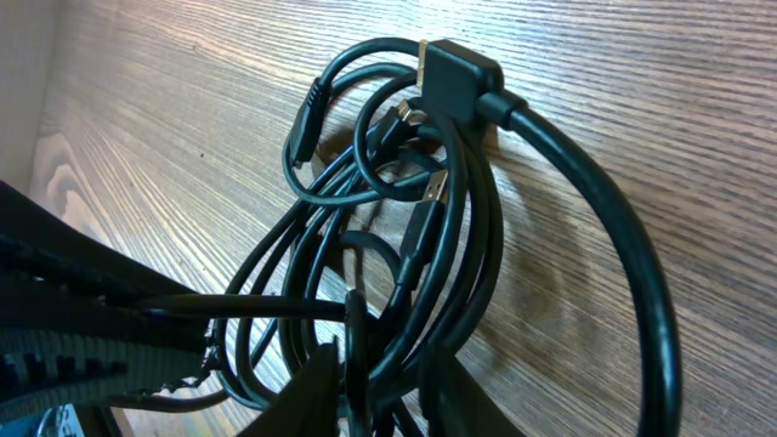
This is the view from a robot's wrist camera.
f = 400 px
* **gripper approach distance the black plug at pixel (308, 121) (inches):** 4.7
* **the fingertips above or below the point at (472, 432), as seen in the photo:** above
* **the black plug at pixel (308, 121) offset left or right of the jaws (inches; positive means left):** 1.5
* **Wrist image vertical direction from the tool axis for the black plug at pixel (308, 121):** up
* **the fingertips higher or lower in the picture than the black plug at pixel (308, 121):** lower
